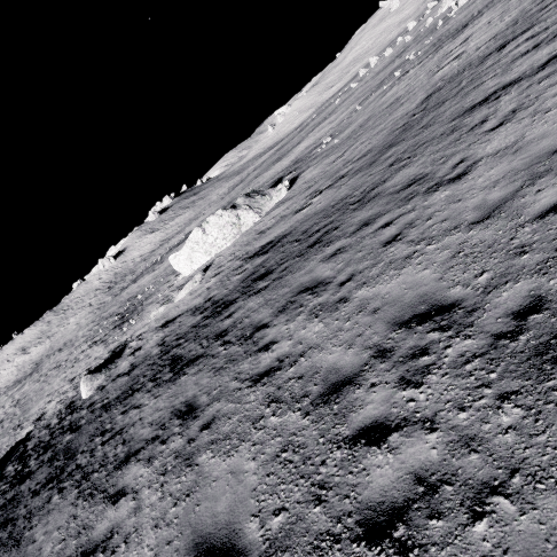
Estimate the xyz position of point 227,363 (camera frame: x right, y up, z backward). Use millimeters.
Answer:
(-1232, -2066, -8956)

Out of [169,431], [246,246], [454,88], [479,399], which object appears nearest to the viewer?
[479,399]

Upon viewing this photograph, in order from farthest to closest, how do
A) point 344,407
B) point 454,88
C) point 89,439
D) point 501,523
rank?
point 454,88
point 89,439
point 344,407
point 501,523

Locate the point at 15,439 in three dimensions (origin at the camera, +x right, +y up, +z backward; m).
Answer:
(-15.43, -9.44, -22.02)

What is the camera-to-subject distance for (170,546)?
17.1 feet

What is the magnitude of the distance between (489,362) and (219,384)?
5875 mm

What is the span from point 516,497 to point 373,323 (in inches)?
133

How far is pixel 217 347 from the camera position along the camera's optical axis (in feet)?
34.0

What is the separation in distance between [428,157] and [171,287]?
20442mm

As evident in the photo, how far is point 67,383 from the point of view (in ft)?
82.9

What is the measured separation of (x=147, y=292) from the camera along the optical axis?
34207 mm

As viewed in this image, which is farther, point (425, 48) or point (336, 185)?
point (425, 48)

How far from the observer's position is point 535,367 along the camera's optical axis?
3.55 meters

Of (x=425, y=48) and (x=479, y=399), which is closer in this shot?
(x=479, y=399)

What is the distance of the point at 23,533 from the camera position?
9.05m

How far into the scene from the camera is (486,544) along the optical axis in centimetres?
273

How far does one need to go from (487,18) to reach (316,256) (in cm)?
2064

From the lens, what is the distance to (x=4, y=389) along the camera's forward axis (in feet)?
180

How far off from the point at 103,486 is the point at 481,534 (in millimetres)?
8035

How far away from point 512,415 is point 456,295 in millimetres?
2142

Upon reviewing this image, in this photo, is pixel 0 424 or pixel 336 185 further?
pixel 0 424

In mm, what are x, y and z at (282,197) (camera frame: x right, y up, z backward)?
(289, 5511, -24884)

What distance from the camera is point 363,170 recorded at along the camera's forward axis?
48.7ft
